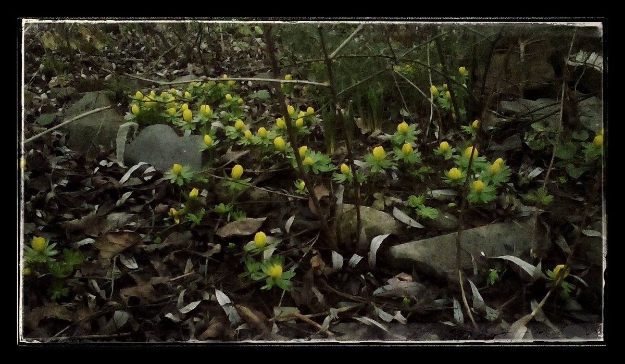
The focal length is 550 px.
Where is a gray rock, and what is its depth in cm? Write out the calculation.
Location: (471, 244)
Edges: (391, 263), (545, 234)
Apparent span = √((545 - 391)² + (263 - 234)²) = 157 px
Real span ≈ 28.0 cm
Distance from the camera = focal length × real span / apparent span = 550 × 28.0 / 157 = 98.1 cm
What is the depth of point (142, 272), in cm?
96.3
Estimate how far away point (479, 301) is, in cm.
95.6
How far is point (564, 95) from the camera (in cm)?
98.9
